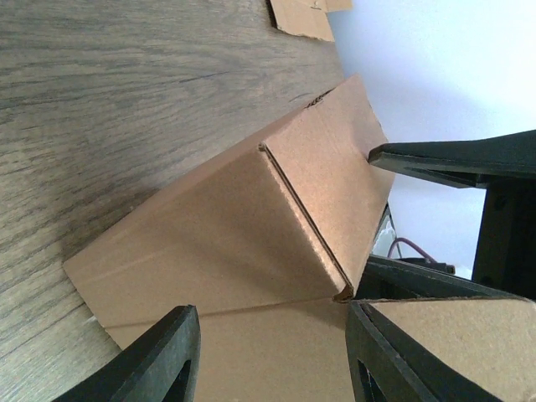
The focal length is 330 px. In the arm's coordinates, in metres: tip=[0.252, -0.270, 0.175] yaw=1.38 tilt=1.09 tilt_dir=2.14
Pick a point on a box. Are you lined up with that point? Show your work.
Box: pixel (260, 238)
Spot straight below the gripper: (44, 301)
Gap right in the picture ≈ -0.003 m
Gap up in the picture ≈ 0.025 m
Picture right, in the arm's axes = (cos(yaw), sin(yaw)) = (cos(1.38), sin(1.38)) = (0.190, 0.982)
Picture up, in the arm's axes = (-sin(yaw), cos(yaw)) = (-0.982, 0.190)
Move = gap right · picture right + gap up · picture up = -0.003 · (0.190, 0.982) + 0.025 · (-0.982, 0.190) = (-0.025, 0.002) m
New position = tip + move = (0.252, -0.270) + (-0.025, 0.002) = (0.227, -0.268) m
Distance to move = √((-0.025)² + 0.002²) = 0.025 m
Lined up (within 0.02 m)? 0.025 ≥ 0.02, so no
